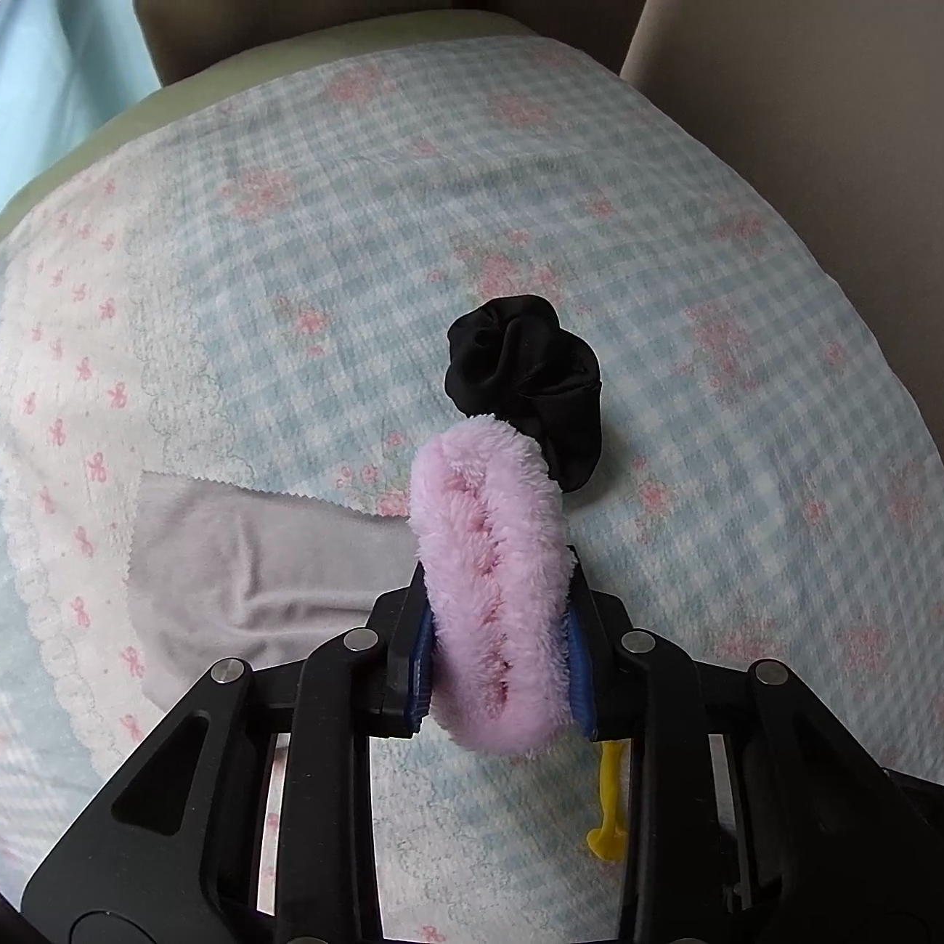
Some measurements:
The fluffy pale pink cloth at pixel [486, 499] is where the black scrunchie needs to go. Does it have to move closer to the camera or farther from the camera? Closer
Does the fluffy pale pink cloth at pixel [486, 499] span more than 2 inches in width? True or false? False
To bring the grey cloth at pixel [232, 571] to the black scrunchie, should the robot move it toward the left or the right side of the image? Right
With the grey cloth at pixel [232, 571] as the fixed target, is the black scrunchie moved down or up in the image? Down
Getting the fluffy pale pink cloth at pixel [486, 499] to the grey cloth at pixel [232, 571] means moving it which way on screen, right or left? Left
